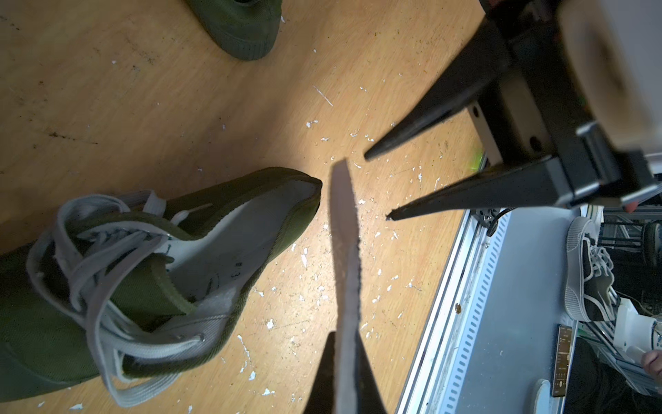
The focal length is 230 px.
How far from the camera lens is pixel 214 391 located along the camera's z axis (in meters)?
0.229

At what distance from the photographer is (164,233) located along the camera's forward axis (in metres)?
0.136

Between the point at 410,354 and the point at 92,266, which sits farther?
the point at 410,354

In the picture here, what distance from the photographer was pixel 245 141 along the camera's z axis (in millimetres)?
246

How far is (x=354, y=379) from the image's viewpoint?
6.7 centimetres

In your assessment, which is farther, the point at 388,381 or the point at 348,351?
the point at 388,381

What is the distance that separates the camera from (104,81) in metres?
0.192

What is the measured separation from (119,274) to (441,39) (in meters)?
0.521

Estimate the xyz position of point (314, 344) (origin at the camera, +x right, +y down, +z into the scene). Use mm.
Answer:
(-27, 156, 284)

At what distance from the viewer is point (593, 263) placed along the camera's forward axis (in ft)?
2.070

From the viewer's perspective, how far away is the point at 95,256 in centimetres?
12.1

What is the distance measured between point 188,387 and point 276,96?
0.291 m

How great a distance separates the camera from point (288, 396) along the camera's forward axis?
26.7 centimetres

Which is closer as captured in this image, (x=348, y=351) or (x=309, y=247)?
(x=348, y=351)

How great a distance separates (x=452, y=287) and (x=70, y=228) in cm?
47.1

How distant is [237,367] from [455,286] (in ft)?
1.203

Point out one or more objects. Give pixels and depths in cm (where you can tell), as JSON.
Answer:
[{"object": "shoe", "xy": [233, 244]}, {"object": "worktop", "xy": [180, 107], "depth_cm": 21.8}]

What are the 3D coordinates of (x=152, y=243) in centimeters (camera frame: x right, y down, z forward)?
(-10.7, 1.9, 13.4)
